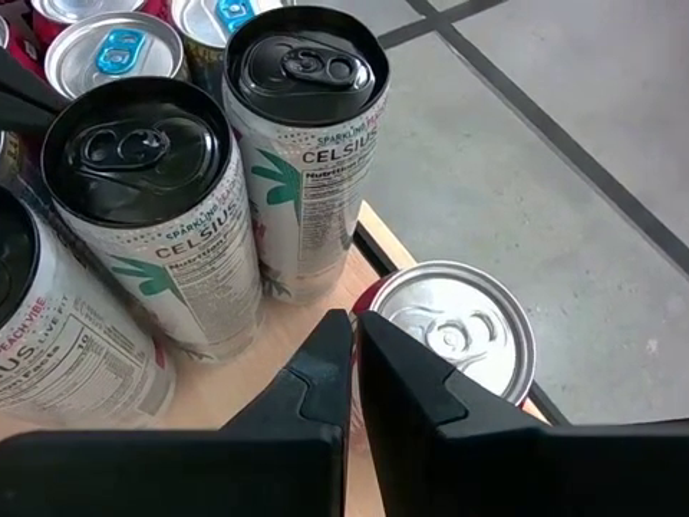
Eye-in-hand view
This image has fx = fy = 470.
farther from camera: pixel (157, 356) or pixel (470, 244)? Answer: Pixel (470, 244).
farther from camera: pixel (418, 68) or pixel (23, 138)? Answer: Pixel (418, 68).
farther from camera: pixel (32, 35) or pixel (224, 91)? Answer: Pixel (32, 35).
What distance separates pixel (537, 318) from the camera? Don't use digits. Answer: One thousand two hundred forty-three millimetres.
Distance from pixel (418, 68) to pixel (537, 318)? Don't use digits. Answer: Nine hundred thirteen millimetres.
